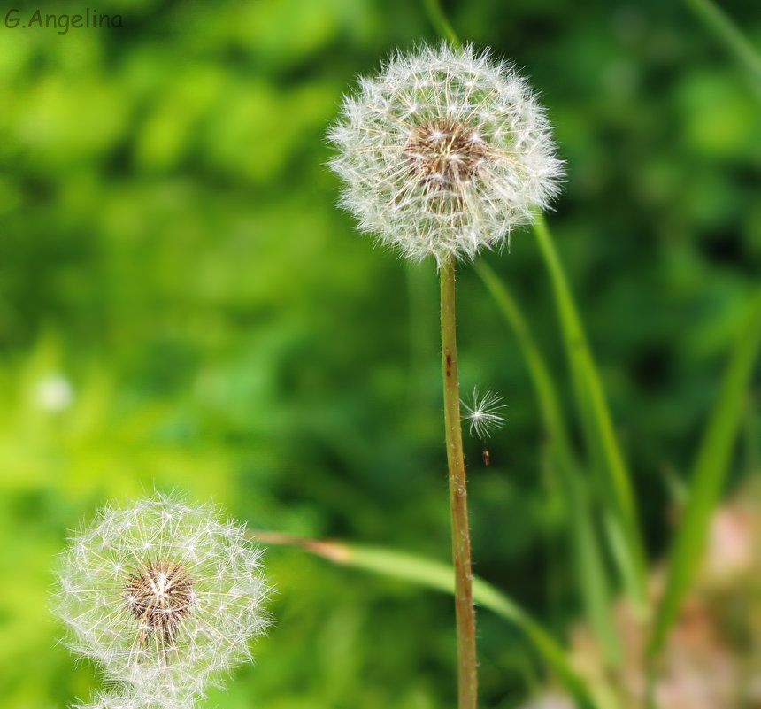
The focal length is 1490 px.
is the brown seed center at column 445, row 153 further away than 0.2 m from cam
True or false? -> true
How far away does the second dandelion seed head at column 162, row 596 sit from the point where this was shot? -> approx. 0.262 m
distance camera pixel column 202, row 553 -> approx. 0.278 m
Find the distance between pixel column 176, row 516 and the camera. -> approx. 0.290 m
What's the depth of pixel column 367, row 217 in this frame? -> approx. 0.275 m
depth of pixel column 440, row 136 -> approx. 0.272 m
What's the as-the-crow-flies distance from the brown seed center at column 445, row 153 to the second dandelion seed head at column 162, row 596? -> approx. 0.094 m
